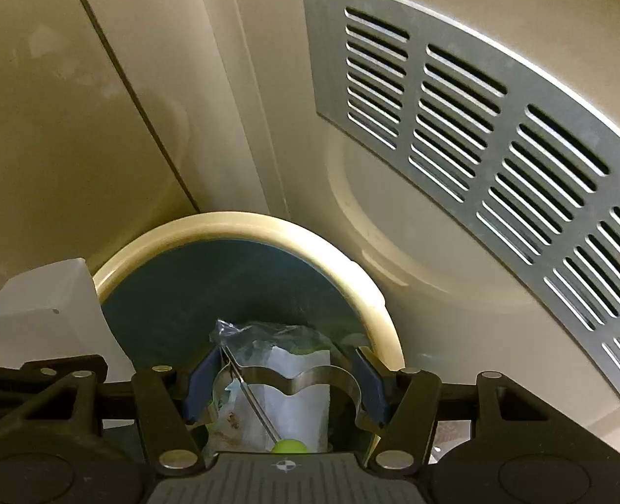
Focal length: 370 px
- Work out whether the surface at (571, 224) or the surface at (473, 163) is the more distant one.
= surface at (473, 163)
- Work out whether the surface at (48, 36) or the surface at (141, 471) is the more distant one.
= surface at (48, 36)
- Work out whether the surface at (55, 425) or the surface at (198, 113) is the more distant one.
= surface at (198, 113)
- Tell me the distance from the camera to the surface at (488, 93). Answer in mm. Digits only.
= 95
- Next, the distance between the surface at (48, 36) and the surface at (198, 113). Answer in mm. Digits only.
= 134
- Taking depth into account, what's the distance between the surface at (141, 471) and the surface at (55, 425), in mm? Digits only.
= 24
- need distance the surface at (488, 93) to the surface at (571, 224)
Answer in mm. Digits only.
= 49
